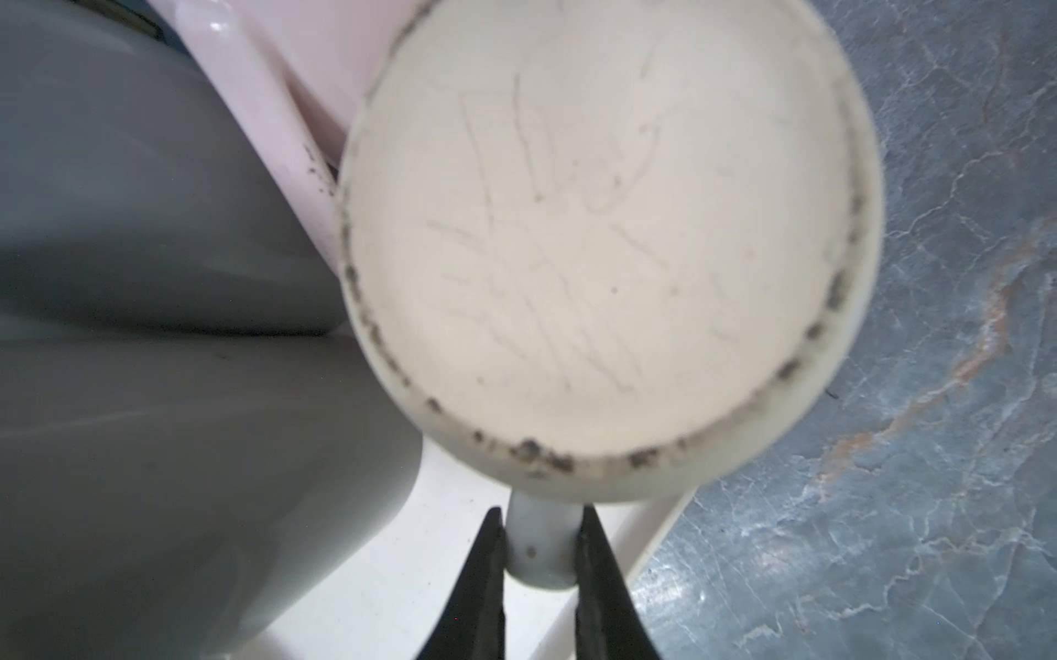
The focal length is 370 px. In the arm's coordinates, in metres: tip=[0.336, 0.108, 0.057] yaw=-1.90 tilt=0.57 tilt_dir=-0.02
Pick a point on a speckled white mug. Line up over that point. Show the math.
Speckled white mug: pixel (611, 196)
Spot straight below the gripper: (538, 532)
Offset right in the image ≈ 0.019 m
Offset up in the image ≈ 0.064 m
Image right, in the arm's axes = (cos(yaw), sin(yaw)) = (cos(-1.90), sin(-1.90)) = (-0.323, -0.946)
Image up, in the arm's axes = (-sin(yaw), cos(yaw)) = (0.946, -0.323)
Move = offset right * image right + offset up * image up = 0.019 * (-0.323, -0.946) + 0.064 * (0.946, -0.323) = (0.054, -0.039) m
Goal = tip + move = (0.336, 0.108) + (0.054, -0.039) = (0.390, 0.069) m
Distance to move = sqrt(0.054^2 + (-0.039)^2) = 0.067 m
Lined up before moving (within 0.02 m)? 0.067 >= 0.02, so no
